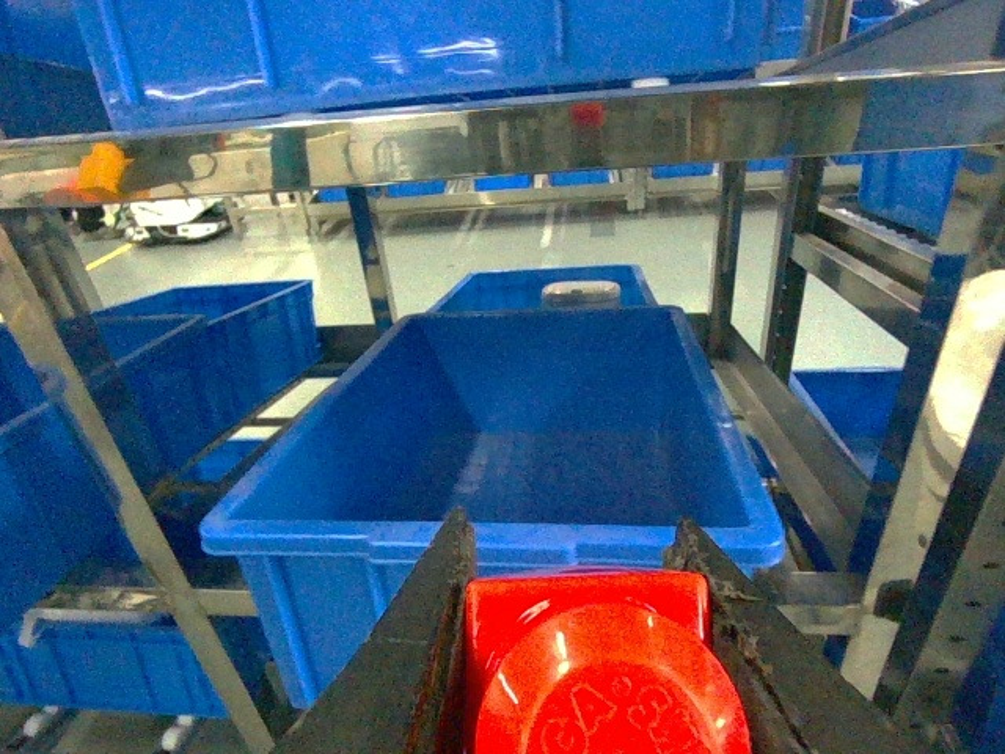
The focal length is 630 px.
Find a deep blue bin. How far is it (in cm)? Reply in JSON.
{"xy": [518, 424], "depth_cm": 84.0}
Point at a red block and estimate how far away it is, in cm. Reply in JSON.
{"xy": [589, 668], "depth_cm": 6.6}
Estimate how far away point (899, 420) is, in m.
0.45
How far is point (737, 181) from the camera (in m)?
1.01
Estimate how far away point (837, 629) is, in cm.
55.6
